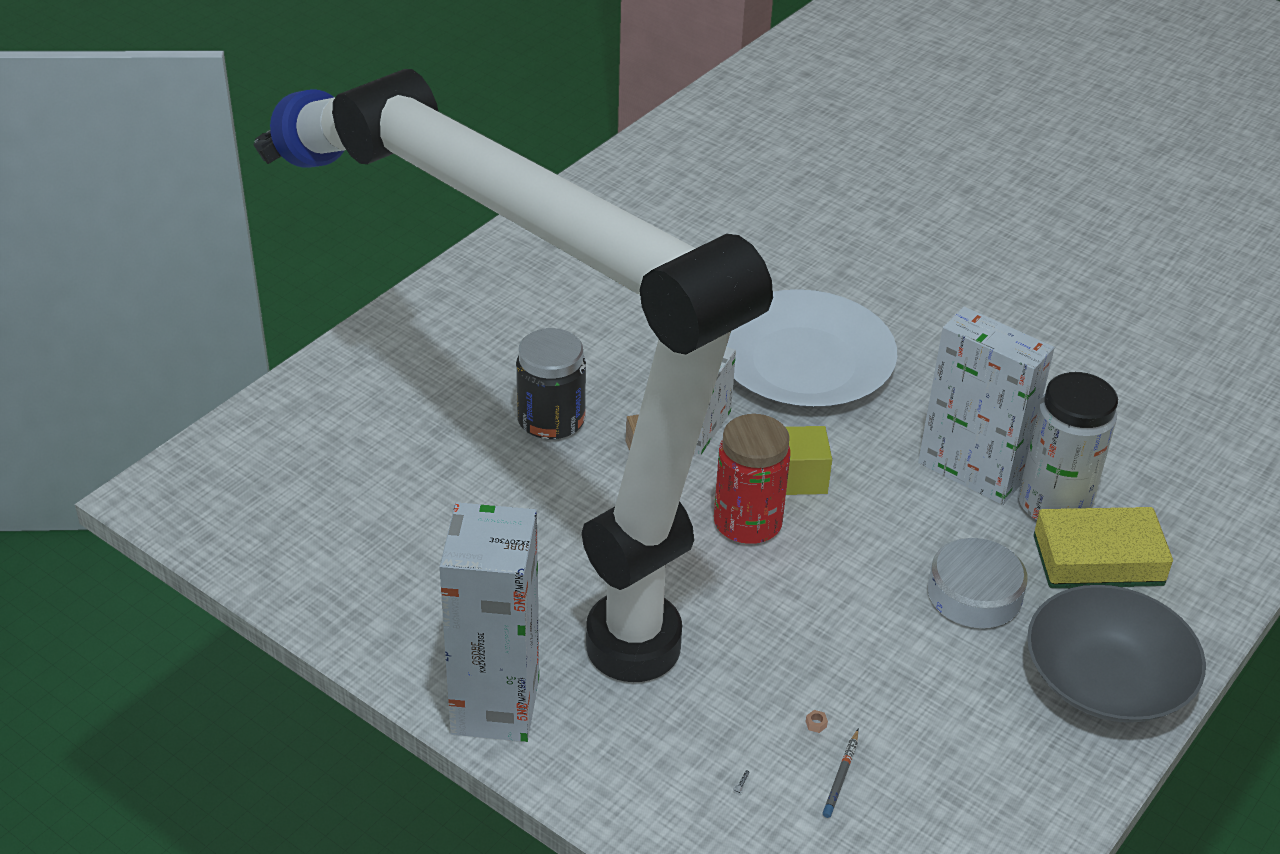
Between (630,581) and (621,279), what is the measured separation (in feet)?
0.918

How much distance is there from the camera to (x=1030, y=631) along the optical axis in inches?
60.99

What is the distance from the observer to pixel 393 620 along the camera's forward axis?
1589mm

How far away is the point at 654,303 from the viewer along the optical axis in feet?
4.080

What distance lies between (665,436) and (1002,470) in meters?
0.479

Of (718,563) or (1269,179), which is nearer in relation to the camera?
(718,563)

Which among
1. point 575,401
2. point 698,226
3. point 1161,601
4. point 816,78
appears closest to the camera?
point 1161,601

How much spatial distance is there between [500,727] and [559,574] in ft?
0.634

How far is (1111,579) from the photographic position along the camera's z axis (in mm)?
1634

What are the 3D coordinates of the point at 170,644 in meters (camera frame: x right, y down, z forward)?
(-0.644, 0.298, 2.480)

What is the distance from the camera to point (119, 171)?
222.2 cm

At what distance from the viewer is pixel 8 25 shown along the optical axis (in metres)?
3.679

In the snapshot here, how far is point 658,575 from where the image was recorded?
1488 millimetres

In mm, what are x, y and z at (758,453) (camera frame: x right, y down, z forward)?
(105, 23, 1596)

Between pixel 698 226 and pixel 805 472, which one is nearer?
pixel 805 472

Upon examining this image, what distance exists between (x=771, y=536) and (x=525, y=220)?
44.5 centimetres

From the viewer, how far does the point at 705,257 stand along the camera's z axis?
48.43 inches
